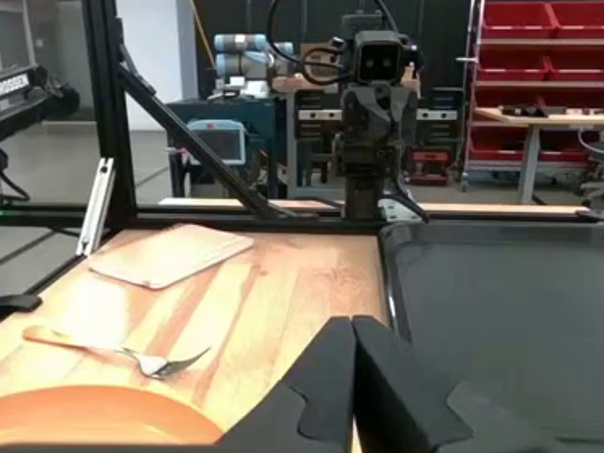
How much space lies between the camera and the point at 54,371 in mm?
413

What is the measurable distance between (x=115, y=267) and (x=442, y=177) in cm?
341.2

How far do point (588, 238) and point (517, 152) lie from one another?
3.072 m

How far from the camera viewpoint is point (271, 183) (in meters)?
2.710

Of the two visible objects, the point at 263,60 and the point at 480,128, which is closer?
the point at 263,60

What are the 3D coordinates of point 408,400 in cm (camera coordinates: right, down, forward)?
(1.4, 2.3, 6.7)

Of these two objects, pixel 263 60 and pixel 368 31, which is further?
pixel 263 60

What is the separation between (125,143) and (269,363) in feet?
1.465

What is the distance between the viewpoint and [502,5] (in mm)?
3586

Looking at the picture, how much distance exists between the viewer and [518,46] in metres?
3.617

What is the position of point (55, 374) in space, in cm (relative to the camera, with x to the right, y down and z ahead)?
(-19.7, 11.9, 41.0)

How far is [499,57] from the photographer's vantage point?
365.4 centimetres

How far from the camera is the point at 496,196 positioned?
3.444 meters

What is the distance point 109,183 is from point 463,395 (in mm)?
725

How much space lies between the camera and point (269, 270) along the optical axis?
2.020ft

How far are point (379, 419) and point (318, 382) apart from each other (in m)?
0.013

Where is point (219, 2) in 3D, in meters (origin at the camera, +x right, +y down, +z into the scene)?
(-0.578, -1.563, 3.692)

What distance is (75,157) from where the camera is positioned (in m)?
4.247

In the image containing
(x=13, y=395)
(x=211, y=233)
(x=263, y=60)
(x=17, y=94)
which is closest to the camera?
(x=13, y=395)

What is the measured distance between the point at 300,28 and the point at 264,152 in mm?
1360

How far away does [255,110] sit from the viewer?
8.514ft

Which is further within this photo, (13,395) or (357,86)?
(357,86)

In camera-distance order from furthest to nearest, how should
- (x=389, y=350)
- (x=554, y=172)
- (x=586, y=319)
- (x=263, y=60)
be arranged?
(x=554, y=172), (x=263, y=60), (x=586, y=319), (x=389, y=350)
